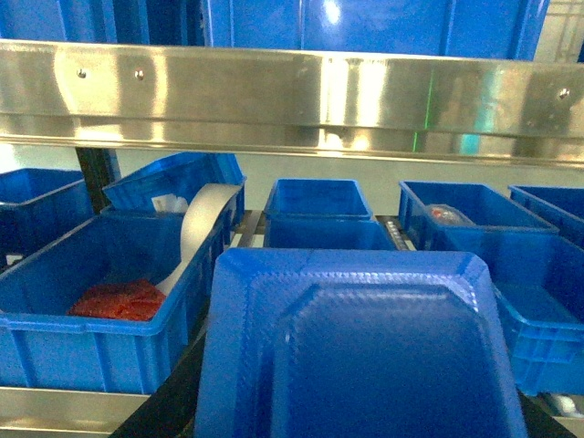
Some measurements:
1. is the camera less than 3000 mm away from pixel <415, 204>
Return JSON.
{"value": true}
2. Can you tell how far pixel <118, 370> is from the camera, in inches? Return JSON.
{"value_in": 24}
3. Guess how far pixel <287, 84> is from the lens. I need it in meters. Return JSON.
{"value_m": 0.35}
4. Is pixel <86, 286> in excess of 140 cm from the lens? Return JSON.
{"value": false}
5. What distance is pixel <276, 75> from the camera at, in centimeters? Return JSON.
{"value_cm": 34}
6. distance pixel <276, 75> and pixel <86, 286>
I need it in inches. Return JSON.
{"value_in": 33}
